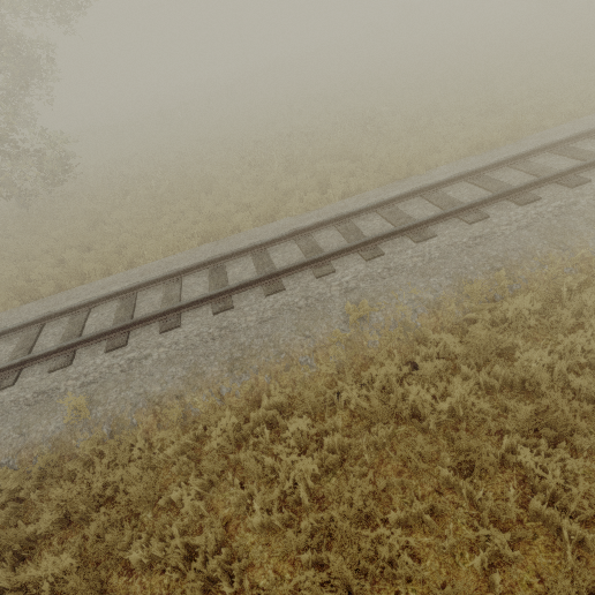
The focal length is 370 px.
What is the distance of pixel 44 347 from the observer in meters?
7.91

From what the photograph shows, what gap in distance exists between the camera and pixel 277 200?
12.3m

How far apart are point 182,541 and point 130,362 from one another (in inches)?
138

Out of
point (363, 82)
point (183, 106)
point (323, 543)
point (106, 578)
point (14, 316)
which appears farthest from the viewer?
point (183, 106)

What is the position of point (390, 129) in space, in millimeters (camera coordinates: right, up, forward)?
(4079, 7284, 16306)

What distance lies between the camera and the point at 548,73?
1705 cm

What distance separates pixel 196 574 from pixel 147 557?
2.99 ft

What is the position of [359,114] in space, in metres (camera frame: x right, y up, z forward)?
(3.28, 9.56, 19.74)

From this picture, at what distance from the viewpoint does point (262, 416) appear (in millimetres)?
5632

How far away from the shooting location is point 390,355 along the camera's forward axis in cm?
617

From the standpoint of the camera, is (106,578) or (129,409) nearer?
(106,578)

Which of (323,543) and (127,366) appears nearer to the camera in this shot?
(323,543)

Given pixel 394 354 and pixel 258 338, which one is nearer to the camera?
pixel 394 354

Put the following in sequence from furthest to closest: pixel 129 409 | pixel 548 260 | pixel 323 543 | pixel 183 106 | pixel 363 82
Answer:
pixel 183 106 > pixel 363 82 > pixel 548 260 > pixel 129 409 > pixel 323 543

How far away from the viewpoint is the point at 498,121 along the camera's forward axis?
1331cm

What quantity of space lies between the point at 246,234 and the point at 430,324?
6009mm

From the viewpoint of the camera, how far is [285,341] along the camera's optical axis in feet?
21.1

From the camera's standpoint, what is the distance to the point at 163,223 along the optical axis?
12894 mm

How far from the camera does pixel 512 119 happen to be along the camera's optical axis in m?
11.2

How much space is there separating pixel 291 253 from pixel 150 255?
4.82 m

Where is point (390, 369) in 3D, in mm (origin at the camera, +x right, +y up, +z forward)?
(1386, -1078, 5391)

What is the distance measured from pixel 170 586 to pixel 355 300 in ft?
16.3
